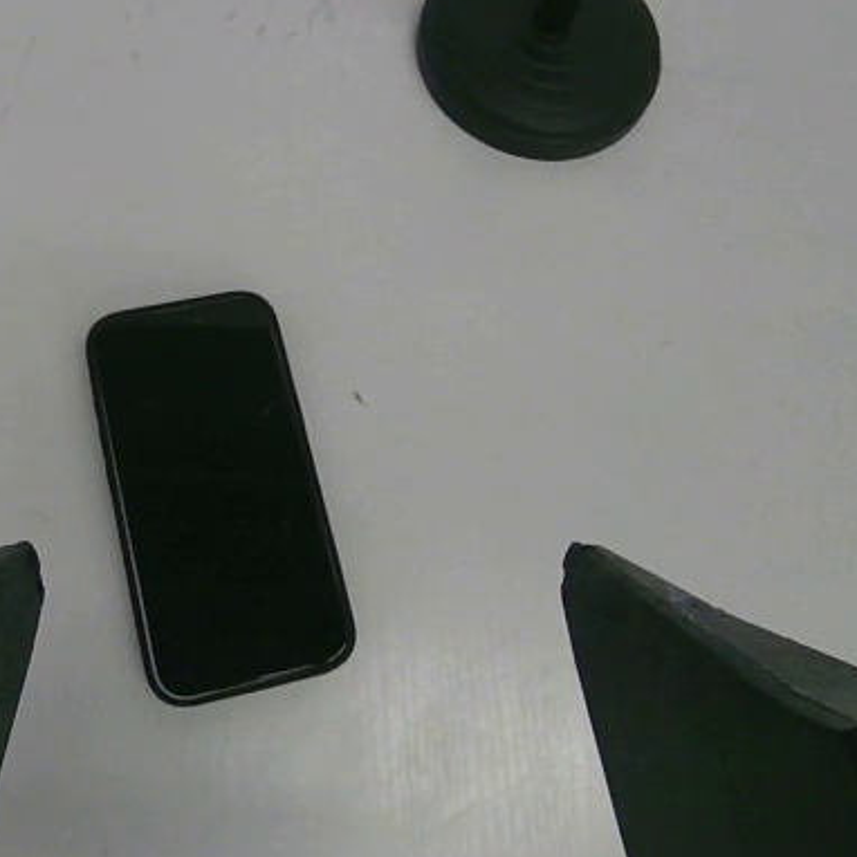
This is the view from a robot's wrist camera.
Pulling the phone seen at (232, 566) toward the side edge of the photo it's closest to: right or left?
left

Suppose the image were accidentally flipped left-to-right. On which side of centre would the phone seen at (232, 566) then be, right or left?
right

